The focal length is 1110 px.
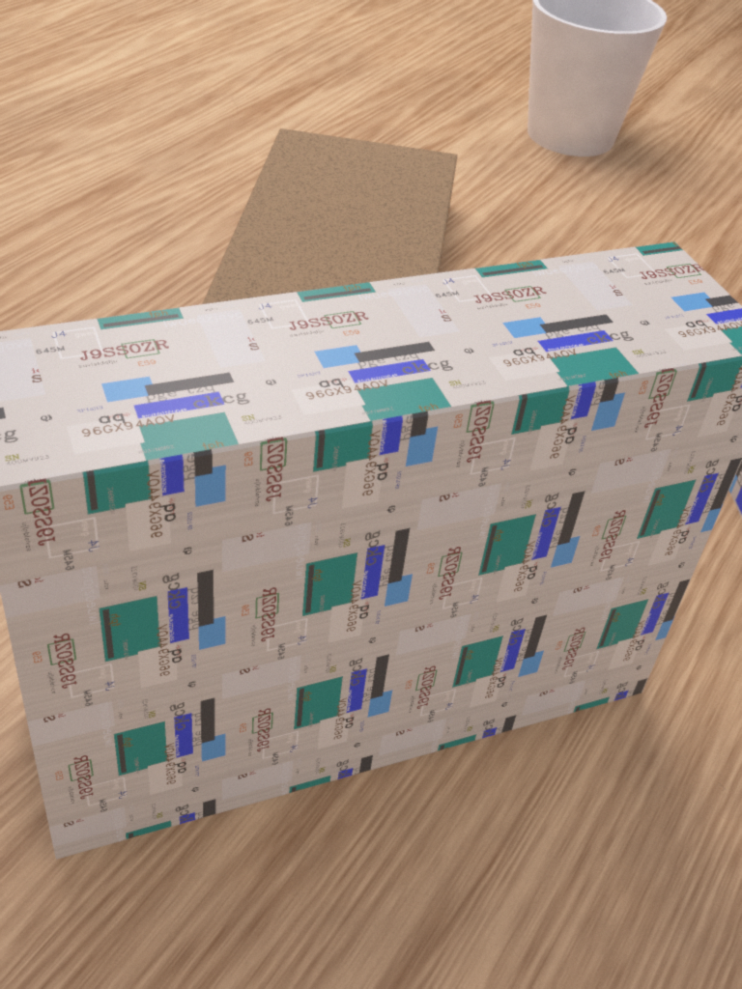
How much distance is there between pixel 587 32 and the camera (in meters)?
0.65

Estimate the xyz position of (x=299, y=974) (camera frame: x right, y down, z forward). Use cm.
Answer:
(-2.1, 13.8, 31.9)

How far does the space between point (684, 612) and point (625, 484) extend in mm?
141

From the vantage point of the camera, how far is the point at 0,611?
1.326ft

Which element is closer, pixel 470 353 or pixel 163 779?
pixel 470 353

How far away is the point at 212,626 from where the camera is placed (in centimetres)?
28.8

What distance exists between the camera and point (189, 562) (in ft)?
0.88

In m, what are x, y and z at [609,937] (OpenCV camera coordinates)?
(0.072, 0.134, 0.335)

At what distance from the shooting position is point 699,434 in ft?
1.01

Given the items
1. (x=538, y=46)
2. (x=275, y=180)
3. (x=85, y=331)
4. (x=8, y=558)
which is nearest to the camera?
(x=8, y=558)

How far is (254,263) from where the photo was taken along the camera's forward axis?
528mm

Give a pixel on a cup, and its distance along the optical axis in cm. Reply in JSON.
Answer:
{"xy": [587, 70], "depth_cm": 66.8}

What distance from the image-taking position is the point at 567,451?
0.29 meters

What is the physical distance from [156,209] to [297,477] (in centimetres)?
40.3

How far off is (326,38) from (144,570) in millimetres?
658

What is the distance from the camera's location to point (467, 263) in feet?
2.00

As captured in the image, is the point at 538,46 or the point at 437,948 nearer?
the point at 437,948

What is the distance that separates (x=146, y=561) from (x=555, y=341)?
0.390 feet
